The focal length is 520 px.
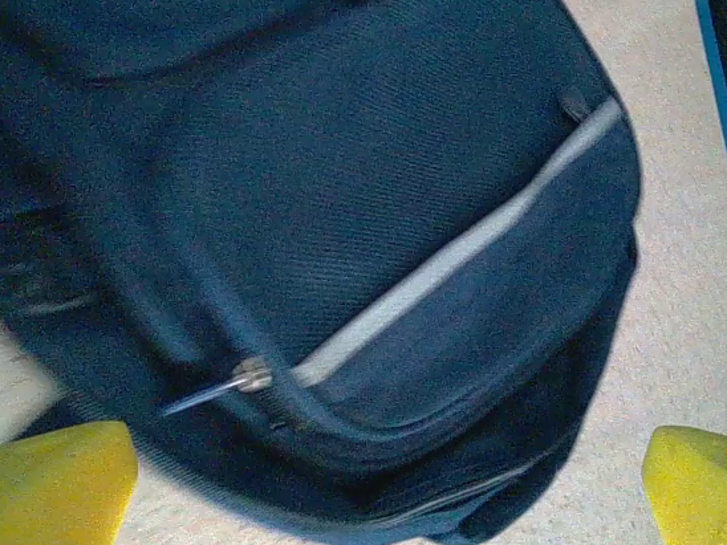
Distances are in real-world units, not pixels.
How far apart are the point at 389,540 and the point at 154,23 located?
8.96 inches

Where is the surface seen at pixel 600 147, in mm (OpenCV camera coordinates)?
(124, -65, 263)

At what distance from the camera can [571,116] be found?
261 millimetres

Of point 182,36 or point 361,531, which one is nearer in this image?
point 182,36

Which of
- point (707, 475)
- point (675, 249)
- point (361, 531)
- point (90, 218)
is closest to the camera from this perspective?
point (707, 475)

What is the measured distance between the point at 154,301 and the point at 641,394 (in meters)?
0.395

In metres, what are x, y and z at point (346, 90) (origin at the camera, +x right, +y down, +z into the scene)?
(-0.006, -0.069, 0.196)

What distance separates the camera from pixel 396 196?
201 millimetres

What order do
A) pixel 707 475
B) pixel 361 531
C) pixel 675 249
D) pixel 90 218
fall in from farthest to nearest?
pixel 675 249 > pixel 361 531 > pixel 90 218 > pixel 707 475

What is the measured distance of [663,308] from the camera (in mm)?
454

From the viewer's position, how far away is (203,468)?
0.625 ft

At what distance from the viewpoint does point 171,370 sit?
0.191m

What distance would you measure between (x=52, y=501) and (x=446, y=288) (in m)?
0.154

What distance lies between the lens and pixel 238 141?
0.572 ft

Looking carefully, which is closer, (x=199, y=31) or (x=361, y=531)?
(x=199, y=31)

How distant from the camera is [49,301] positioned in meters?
0.177

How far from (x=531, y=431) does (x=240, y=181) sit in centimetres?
19.1

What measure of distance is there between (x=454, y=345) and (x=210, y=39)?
14.6 cm

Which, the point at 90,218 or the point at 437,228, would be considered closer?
the point at 90,218

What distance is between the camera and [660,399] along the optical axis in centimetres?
43.1

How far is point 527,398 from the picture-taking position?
0.898 ft

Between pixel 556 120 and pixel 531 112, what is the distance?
0.061 ft

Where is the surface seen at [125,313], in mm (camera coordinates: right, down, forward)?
(-86, 15, 189)
